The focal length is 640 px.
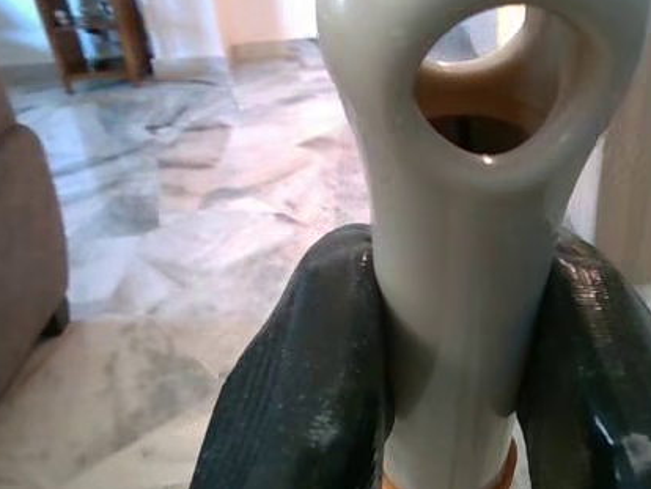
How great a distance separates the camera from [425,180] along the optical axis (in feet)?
0.209

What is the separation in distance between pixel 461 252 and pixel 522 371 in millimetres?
22

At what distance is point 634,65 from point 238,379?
5.5 cm

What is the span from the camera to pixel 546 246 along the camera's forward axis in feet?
0.218

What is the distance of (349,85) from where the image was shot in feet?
0.206

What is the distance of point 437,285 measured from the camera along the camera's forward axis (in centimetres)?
7.0

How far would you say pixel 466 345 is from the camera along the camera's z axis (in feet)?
0.249

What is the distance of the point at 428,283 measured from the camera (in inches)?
2.78

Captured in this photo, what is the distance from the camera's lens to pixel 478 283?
6.8 cm

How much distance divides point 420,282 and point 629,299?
0.025m

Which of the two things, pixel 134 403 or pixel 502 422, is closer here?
pixel 502 422

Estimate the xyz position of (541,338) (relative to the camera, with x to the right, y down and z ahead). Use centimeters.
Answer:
(2.4, 1.1, 7.1)

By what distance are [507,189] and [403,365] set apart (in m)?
0.032

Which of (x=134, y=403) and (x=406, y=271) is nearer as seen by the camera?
(x=406, y=271)

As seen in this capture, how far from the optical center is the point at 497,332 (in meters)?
0.073

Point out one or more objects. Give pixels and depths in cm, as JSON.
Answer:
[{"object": "cream broom handle", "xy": [472, 227], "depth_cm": 6.3}]

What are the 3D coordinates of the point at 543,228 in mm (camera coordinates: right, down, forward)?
(22, -2, 64)
